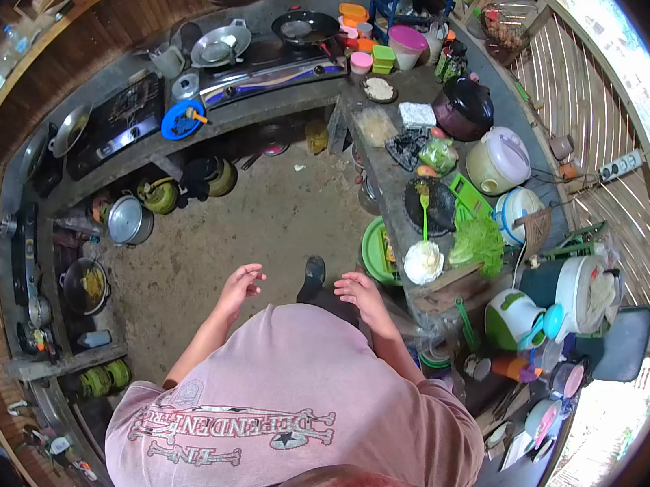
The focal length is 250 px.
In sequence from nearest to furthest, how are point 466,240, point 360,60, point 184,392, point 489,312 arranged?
point 184,392 < point 489,312 < point 466,240 < point 360,60

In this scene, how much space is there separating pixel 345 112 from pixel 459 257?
84.0 centimetres

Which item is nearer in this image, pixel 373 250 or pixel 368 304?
pixel 368 304

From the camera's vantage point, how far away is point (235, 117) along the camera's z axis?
3.354 feet

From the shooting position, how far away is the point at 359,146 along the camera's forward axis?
1.040m

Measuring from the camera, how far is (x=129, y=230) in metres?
1.418

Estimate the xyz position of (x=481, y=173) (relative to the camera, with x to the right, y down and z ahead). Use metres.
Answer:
(0.719, -0.308, 0.942)

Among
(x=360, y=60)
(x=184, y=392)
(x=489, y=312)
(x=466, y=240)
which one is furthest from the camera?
(x=360, y=60)

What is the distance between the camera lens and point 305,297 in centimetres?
137.9

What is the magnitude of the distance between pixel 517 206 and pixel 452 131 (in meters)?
0.474

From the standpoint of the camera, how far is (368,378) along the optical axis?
0.950ft

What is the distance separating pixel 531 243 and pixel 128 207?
2.466 m

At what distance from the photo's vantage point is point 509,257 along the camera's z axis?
950mm

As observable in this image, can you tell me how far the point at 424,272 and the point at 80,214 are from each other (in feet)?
8.240

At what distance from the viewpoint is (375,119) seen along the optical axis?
1.031 meters

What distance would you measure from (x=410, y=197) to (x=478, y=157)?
0.410 meters

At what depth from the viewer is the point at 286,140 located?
69.02 inches

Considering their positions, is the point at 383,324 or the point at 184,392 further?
the point at 383,324

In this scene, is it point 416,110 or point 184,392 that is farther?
point 416,110

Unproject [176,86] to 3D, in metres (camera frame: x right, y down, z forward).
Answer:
(-0.800, -0.859, 0.982)

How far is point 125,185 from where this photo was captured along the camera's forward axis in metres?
1.368

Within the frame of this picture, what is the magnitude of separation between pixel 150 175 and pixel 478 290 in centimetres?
195.9

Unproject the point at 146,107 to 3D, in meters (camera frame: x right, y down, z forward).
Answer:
(-0.887, -0.681, 0.873)
